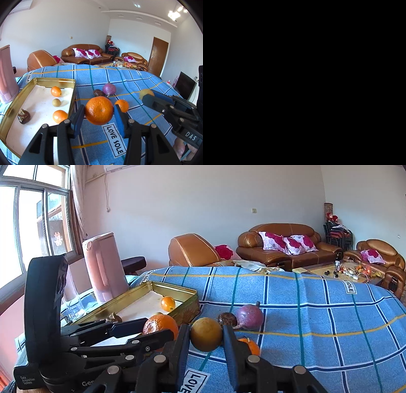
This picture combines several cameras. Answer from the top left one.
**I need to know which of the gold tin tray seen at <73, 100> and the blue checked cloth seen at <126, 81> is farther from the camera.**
the blue checked cloth

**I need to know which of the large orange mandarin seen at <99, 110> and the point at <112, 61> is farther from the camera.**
the point at <112, 61>

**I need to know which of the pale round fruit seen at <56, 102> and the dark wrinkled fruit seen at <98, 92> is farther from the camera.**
the dark wrinkled fruit

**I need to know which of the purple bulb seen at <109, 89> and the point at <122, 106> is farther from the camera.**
the purple bulb seen at <109, 89>

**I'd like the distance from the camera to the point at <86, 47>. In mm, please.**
2700mm

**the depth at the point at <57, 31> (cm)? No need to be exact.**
173cm

